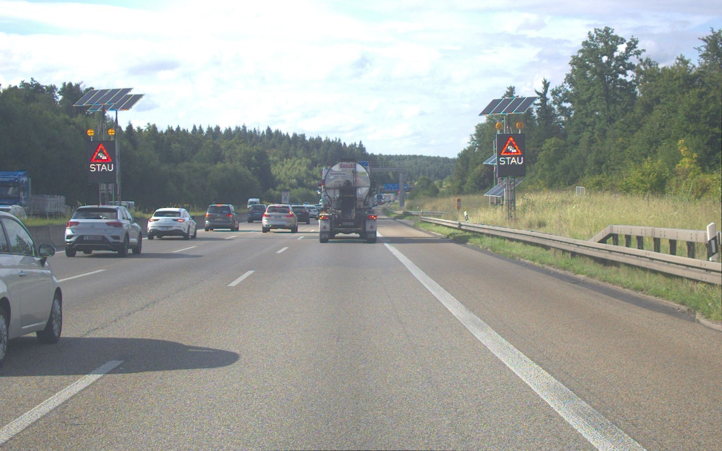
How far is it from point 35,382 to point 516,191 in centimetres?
5217

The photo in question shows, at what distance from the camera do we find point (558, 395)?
10.8m

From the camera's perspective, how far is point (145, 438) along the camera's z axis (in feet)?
28.1

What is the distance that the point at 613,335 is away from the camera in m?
16.2

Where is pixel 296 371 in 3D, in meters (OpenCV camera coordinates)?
(-0.60, 1.43, 12.30)

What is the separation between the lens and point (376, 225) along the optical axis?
5388cm

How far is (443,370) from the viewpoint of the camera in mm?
12572

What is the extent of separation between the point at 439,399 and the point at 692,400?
2056 millimetres

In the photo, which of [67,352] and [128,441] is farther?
[67,352]

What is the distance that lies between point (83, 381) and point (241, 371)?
1538 millimetres

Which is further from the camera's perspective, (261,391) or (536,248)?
(536,248)

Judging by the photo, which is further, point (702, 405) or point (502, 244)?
point (502, 244)

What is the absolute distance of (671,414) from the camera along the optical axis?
9.72 metres

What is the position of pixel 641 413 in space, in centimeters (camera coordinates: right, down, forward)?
(216, 146, 983)

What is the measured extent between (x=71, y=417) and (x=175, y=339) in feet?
19.6

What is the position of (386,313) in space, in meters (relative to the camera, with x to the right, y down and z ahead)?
(0.41, 1.38, 19.29)

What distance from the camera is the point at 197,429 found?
913 centimetres

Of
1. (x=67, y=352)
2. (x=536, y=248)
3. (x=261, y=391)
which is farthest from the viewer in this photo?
(x=536, y=248)

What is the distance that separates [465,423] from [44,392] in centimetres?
383

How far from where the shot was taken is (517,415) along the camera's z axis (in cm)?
975

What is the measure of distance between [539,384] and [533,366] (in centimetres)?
145

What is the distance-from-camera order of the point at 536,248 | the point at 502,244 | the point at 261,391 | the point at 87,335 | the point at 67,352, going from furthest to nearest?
1. the point at 502,244
2. the point at 536,248
3. the point at 87,335
4. the point at 67,352
5. the point at 261,391

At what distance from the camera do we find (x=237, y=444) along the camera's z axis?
8.59m
